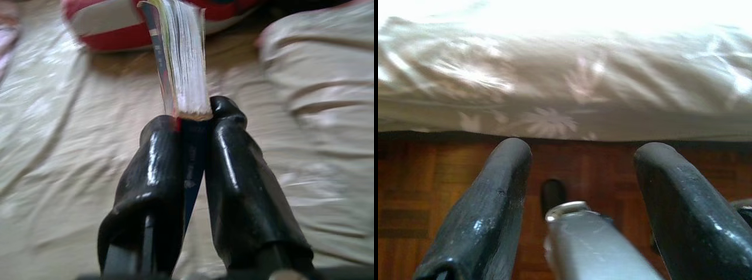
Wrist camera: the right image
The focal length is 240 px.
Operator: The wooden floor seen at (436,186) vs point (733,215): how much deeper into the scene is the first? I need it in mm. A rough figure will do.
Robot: About 631 millimeters
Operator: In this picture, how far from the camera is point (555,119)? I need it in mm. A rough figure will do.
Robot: About 342 millimeters
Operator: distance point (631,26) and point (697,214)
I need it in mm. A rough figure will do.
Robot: About 265 millimeters
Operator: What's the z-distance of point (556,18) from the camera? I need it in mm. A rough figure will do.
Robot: About 270 millimeters
